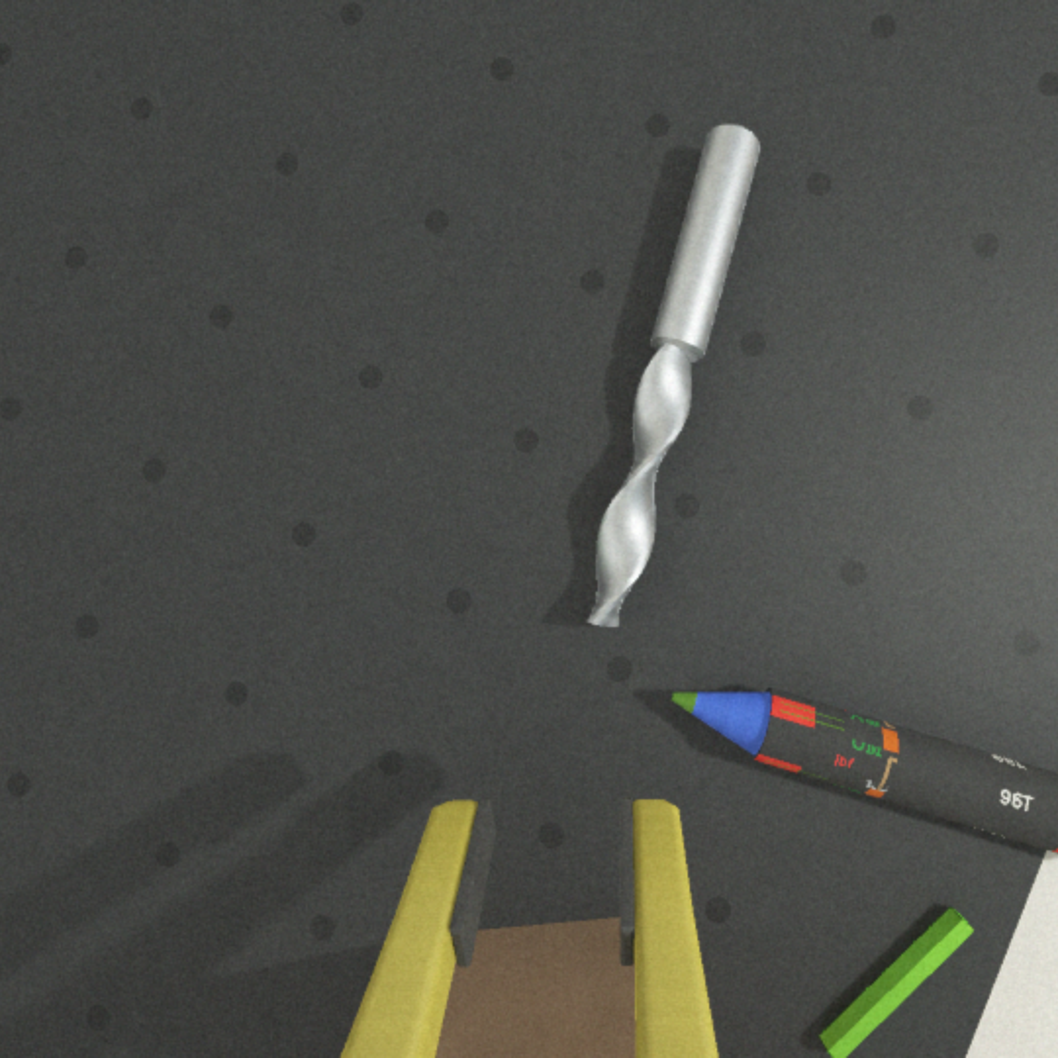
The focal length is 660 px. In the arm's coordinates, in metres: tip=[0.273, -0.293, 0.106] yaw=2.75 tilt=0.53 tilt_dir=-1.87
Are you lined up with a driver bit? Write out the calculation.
Driver bit: pixel (896, 984)
Going straight down, the gripper lands at: (589, 734)
Gap right in the picture ≈ 0.063 m
Gap up in the picture ≈ -0.048 m
Picture right, in the arm's axes = (cos(yaw), sin(yaw)) = (cos(2.75), sin(2.75)) = (-0.924, 0.382)
Picture up, in the arm's axes = (-sin(yaw), cos(yaw)) = (-0.382, -0.924)
Move = gap right × picture right + gap up × picture up = 0.063 × (-0.924, 0.382) + (-0.048) × (-0.382, -0.924) = (-0.040, 0.068) m
Target = tip + move = (0.273, -0.293) + (-0.040, 0.068) = (0.233, -0.225) m
Length of the move = √((-0.040)² + 0.068²) = 0.079 m
Lined up (within 0.02 m)? 0.079 ≥ 0.02, so no
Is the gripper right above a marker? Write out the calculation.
Marker: pixel (939, 776)
Going straight down, the gripper lands at: (589, 734)
Gap right in the picture ≈ 0.069 m
Gap up in the picture ≈ -0.004 m
Picture right, in the arm's axes = (cos(yaw), sin(yaw)) = (cos(2.75), sin(2.75)) = (-0.924, 0.382)
Picture up, in the arm's axes = (-sin(yaw), cos(yaw)) = (-0.382, -0.924)
Move = gap right × picture right + gap up × picture up = 0.069 × (-0.924, 0.382) + (-0.004) × (-0.382, -0.924) = (-0.062, 0.030) m
Target = tip + move = (0.273, -0.293) + (-0.062, 0.030) = (0.211, -0.263) m
Length of the move = √((-0.062)² + 0.030²) = 0.069 m
Lined up (within 0.02 m)? 0.069 ≥ 0.02, so no
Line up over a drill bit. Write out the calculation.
Drill bit: pixel (674, 357)
Going straight down, the gripper lands at: (589, 734)
Gap right in the picture ≈ 0.020 m
Gap up in the picture ≈ 0.080 m
Picture right, in the arm's axes = (cos(yaw), sin(yaw)) = (cos(2.75), sin(2.75)) = (-0.924, 0.382)
Picture up, in the arm's axes = (-sin(yaw), cos(yaw)) = (-0.382, -0.924)
Move = gap right × picture right + gap up × picture up = 0.020 × (-0.924, 0.382) + 0.080 × (-0.382, -0.924) = (-0.049, -0.066) m
Target = tip + move = (0.273, -0.293) + (-0.049, -0.066) = (0.224, -0.359) m
Length of the move = √((-0.049)² + (-0.066)²) = 0.082 m
Lined up before the move (within 0.02 m)? 0.082 ≥ 0.02, so no
